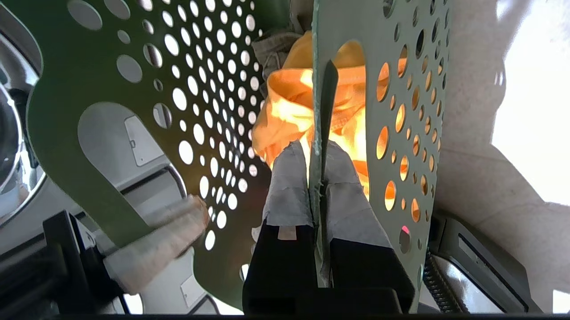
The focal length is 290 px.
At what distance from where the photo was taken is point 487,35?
0.418m

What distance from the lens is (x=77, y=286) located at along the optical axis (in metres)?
0.160

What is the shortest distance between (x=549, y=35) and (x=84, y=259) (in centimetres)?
57.1

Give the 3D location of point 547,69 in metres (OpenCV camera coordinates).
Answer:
(0.368, -0.130, 0.401)

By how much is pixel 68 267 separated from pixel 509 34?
0.560 meters

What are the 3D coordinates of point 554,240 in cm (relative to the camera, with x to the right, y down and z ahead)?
(45.7, 13.5, 48.5)

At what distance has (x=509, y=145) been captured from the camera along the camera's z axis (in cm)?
46.3

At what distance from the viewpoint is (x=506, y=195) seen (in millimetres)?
497

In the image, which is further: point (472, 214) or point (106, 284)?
point (472, 214)

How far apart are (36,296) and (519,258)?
690mm

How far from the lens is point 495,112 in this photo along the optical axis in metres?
0.455

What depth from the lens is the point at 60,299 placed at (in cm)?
15.6

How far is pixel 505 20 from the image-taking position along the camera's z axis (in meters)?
0.401

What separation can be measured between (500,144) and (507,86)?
0.316 feet

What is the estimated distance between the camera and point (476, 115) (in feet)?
1.545

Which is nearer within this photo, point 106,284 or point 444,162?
point 106,284

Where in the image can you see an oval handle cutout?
(352, 89)
